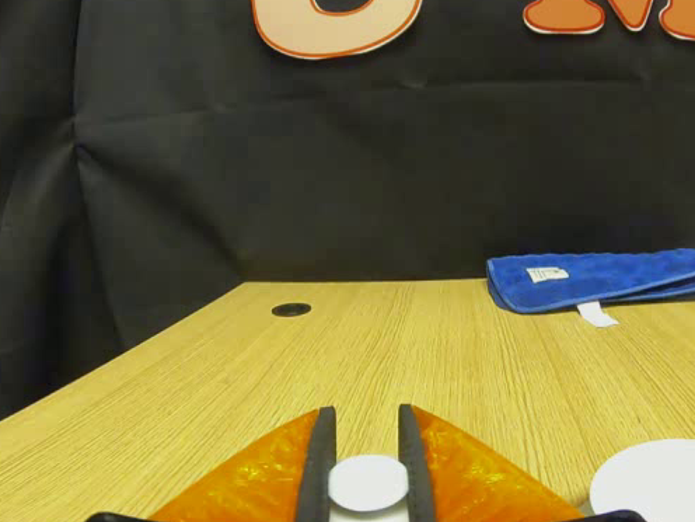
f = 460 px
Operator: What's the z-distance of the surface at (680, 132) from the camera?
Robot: Roughly 0.493 metres.
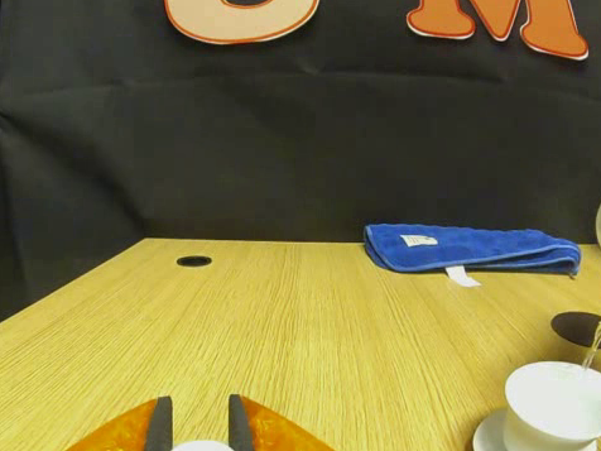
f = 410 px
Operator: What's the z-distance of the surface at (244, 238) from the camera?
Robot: Roughly 0.720 metres.
